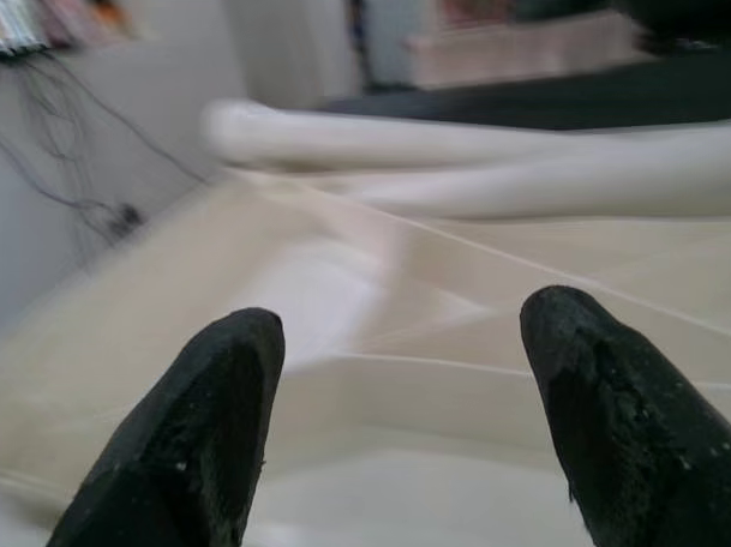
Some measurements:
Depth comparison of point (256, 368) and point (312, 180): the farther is point (312, 180).
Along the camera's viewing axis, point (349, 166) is 0.35 m out.
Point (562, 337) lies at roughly 0.08 m from the camera.
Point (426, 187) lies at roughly 0.29 m from the camera.
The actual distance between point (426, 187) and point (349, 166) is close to 0.08 m.
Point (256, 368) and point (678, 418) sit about 0.06 m from each other.
